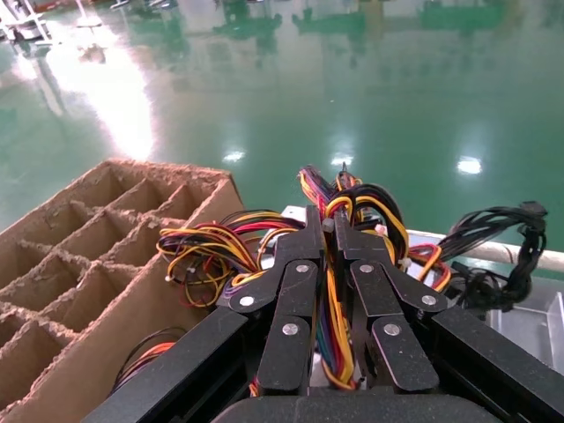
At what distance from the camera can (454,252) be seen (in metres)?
0.411

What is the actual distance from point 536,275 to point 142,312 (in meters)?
0.530

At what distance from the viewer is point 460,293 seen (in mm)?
517

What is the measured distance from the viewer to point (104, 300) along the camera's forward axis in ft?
1.681

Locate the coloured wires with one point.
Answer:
(324, 327)

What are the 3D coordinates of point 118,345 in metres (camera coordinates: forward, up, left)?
(0.424, -0.145, 0.177)

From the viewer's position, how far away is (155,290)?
46.2 cm

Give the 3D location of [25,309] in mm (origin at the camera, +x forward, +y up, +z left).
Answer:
(463, -116, 302)

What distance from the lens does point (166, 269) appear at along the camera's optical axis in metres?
0.474

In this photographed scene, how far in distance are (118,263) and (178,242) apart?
0.137 meters

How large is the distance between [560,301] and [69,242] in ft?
2.232

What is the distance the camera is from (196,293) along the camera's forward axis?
47.8 cm

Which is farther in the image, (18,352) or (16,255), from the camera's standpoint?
(16,255)

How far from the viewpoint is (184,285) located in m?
0.464

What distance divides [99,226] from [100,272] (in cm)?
12.0

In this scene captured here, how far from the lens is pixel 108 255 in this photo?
0.526 metres
